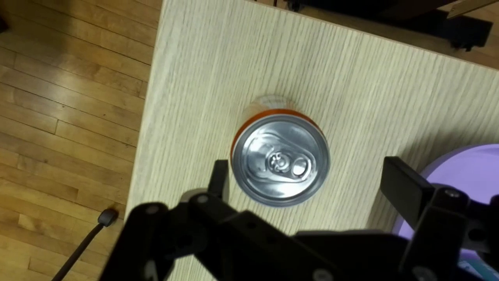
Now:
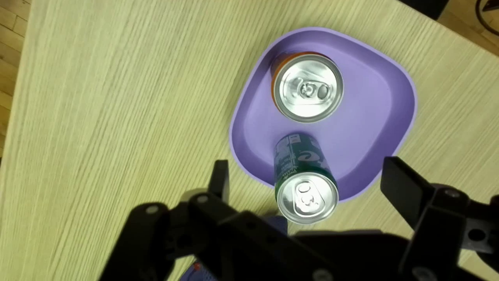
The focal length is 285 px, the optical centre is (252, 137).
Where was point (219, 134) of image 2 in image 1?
hidden
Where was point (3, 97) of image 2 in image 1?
[49, 200]
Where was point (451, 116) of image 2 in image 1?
out of view
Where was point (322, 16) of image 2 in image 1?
[474, 121]
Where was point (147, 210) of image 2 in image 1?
on the gripper
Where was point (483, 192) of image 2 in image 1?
out of view
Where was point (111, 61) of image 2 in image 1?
hidden
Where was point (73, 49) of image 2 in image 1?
hidden
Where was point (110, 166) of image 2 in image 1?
out of view
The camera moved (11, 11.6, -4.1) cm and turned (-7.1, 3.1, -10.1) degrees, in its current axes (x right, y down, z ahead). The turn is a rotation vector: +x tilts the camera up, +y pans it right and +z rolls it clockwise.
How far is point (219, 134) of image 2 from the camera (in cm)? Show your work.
In image 1: hidden, so can't triangulate
Estimated depth ≈ 34.8 cm
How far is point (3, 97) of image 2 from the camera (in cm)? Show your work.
In image 1: (49, 200)
Lens distortion: small
With the camera's turn undone = (49, 200) rotated by (7.1, -3.1, 10.1) degrees = (22, 127)
Parallax in y = 127 − 97 = 30 px
Pixels from centre = 127 − 137 = -10 px
Depth = (focal length × move down − pixels from centre × move ahead) / parallax = (285 × 11.6 − (-10) × (-4.1)) / 30 = (3306 − 41) / 30 = 3265 / 30 = 108.8 cm
